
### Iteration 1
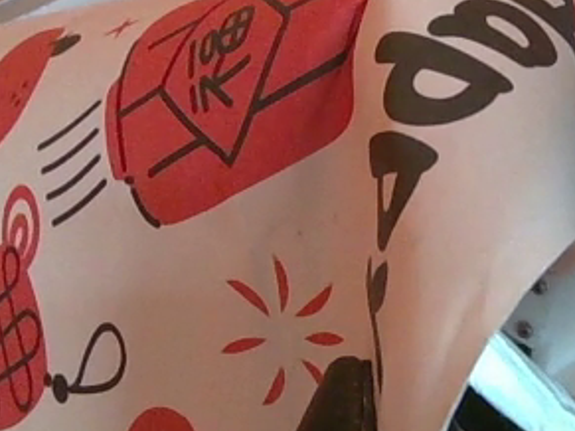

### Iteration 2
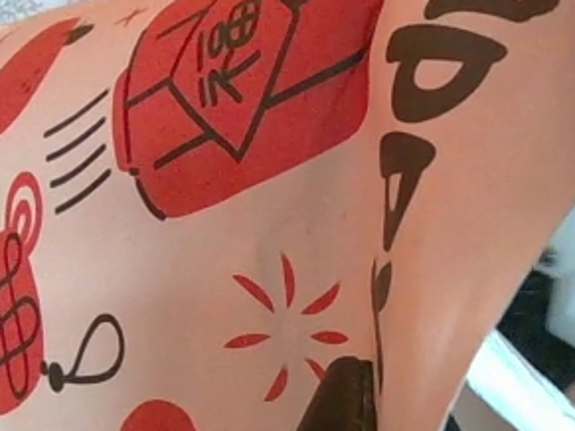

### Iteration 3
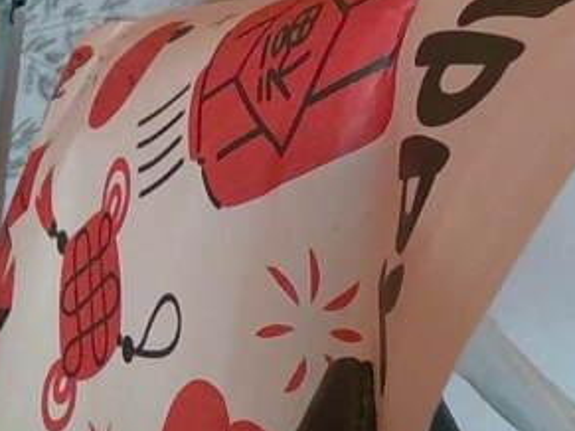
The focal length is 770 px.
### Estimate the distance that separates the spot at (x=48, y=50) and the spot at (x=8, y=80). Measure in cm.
4.3

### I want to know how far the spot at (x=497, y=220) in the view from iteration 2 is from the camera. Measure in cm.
8.5

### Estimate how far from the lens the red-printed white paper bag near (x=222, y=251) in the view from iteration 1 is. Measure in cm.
14.3

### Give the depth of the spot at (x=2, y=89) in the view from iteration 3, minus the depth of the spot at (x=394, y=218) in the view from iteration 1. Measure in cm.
42.4

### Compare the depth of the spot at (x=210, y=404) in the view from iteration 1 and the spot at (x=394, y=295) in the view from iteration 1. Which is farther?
spot at (x=210, y=404) in the view from iteration 1

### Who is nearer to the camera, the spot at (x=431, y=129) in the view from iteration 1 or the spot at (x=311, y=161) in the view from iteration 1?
spot at (x=431, y=129) in the view from iteration 1

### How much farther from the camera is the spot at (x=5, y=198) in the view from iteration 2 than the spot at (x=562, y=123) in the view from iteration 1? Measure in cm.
9.6

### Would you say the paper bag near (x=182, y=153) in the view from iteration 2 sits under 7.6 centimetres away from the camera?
No

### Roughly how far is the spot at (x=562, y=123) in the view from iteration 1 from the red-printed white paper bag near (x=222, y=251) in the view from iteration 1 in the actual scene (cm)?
7.1

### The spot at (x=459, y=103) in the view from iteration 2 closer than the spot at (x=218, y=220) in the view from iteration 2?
Yes

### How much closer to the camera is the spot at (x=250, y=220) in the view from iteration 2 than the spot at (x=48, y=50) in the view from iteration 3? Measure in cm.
34.4

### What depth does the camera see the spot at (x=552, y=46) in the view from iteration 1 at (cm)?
9.8

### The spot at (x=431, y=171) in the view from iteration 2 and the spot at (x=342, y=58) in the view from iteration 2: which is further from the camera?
spot at (x=342, y=58) in the view from iteration 2

